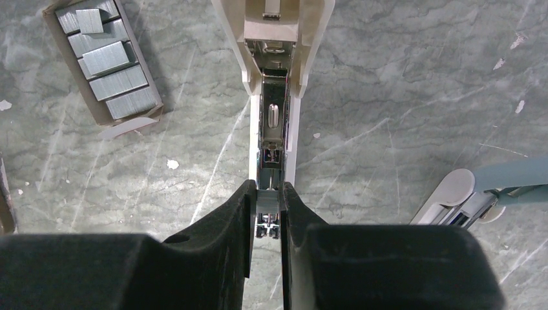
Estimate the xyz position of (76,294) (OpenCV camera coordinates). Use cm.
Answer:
(-2.2, 1.5, 3.0)

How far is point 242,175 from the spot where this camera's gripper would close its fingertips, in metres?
0.046

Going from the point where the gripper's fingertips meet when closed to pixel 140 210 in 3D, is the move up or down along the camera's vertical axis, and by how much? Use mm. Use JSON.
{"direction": "down", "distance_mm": 21}

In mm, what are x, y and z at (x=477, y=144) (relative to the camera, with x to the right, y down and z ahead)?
(131, -6, 183)

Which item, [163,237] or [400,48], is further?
[163,237]

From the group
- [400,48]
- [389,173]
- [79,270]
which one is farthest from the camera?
[389,173]

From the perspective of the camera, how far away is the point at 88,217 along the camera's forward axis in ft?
0.657

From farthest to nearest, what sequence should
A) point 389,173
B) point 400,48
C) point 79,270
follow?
point 389,173 → point 400,48 → point 79,270

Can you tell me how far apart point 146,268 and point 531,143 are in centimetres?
23.6

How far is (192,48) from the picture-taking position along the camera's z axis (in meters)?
0.169

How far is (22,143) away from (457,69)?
28.6 centimetres

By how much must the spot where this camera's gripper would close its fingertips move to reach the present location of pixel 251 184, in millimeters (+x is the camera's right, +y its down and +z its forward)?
(-9, -3, -5)

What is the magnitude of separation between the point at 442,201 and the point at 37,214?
0.282 meters

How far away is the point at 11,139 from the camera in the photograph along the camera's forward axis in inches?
7.30

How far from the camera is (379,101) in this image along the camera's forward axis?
17.6 centimetres

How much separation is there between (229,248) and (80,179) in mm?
176

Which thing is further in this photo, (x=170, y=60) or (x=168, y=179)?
(x=168, y=179)

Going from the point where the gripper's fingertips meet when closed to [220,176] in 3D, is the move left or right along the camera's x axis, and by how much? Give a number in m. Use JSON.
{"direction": "left", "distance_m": 0.034}

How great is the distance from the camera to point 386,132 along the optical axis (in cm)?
18.1

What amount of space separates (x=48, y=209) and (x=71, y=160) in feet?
0.144

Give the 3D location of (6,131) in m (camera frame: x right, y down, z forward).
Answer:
(-0.181, -0.015, 0.184)

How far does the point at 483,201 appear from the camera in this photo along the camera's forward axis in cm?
16.8

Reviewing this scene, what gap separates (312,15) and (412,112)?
0.419ft

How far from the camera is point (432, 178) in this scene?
18.9cm

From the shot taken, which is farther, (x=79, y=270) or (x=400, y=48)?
(x=400, y=48)

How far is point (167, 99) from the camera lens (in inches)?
6.97

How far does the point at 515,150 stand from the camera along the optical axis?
7.24 inches
